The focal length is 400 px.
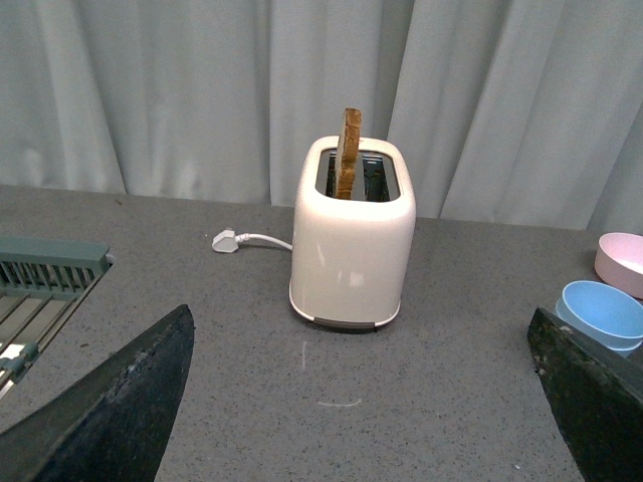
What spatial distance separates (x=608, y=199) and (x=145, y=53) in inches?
31.67

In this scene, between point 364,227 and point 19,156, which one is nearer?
point 364,227

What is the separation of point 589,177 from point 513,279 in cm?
24.4

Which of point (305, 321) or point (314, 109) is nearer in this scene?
point (305, 321)

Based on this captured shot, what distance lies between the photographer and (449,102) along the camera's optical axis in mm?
613

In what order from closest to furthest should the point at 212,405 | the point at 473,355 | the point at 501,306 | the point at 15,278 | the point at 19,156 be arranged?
the point at 212,405, the point at 473,355, the point at 501,306, the point at 15,278, the point at 19,156

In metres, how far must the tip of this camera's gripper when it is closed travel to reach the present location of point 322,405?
0.32

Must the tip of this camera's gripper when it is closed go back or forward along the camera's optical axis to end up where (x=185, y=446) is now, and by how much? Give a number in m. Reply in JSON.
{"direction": "forward", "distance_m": 0.252}

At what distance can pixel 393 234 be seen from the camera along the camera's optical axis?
40.0 centimetres

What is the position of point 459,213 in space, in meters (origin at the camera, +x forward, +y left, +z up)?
(0.712, -0.246, 0.060)

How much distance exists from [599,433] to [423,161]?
2.055 ft

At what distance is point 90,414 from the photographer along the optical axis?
64mm

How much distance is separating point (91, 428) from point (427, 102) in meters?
0.62

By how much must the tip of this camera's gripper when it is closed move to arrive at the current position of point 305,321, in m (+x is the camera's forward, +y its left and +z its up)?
(0.386, 0.027, -0.070)

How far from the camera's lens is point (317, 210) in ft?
1.30

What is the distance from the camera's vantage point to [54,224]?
648mm

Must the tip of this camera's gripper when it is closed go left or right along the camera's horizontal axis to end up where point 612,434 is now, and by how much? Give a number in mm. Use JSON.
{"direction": "right", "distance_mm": 45}

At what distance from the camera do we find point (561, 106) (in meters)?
0.60

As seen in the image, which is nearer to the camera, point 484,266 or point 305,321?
point 305,321

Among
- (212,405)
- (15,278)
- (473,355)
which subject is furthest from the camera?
(15,278)

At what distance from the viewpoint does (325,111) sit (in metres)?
0.63

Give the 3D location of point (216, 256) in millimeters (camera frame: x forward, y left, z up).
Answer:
(591, 154, -14)

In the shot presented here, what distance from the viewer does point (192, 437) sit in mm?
361

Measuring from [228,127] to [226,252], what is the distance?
21.5 centimetres

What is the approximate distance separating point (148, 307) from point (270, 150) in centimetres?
32.3

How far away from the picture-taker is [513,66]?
0.56 meters

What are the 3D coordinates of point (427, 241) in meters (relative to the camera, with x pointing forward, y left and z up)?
(0.660, -0.175, 0.009)
